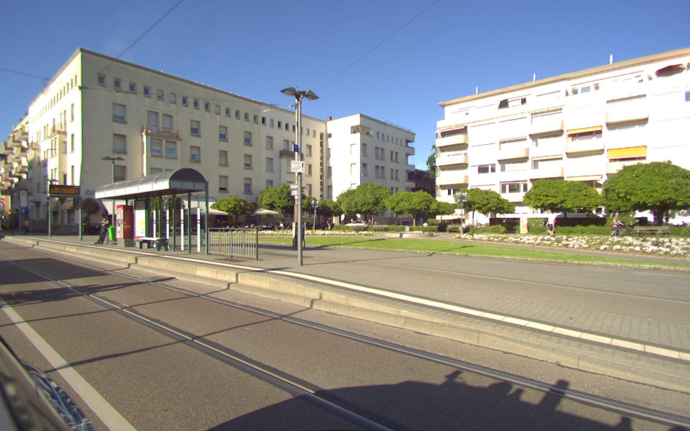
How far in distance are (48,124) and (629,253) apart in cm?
6033

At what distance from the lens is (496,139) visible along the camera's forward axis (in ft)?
159

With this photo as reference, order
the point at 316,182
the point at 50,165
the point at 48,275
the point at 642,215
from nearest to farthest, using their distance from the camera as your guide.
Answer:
the point at 48,275 → the point at 642,215 → the point at 50,165 → the point at 316,182

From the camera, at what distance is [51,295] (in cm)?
737

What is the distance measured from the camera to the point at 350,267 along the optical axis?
32.0 ft

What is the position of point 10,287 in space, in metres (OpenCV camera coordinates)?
(-7.71, 1.66, 8.40)

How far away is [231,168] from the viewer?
49.3 metres

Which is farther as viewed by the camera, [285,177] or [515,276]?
[285,177]

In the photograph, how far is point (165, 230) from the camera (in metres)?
18.4

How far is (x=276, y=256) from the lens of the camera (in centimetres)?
1313

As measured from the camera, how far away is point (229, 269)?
8757 millimetres

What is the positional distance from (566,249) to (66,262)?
68.7ft

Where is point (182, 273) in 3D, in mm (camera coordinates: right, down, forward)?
(-4188, 1523, 9521)

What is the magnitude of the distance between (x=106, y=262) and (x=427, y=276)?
11302mm

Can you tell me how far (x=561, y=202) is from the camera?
1130 inches

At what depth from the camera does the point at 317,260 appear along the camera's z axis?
11.7 meters

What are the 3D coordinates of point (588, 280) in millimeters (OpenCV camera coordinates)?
(5982, 1540, 8606)

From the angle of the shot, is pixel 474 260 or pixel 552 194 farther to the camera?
pixel 552 194

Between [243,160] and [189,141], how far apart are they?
25.9 ft

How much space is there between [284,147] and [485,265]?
1936 inches

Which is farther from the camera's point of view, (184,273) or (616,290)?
(184,273)

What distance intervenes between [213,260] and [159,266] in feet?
4.91

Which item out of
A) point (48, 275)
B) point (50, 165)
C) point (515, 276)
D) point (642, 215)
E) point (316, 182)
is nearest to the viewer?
point (515, 276)
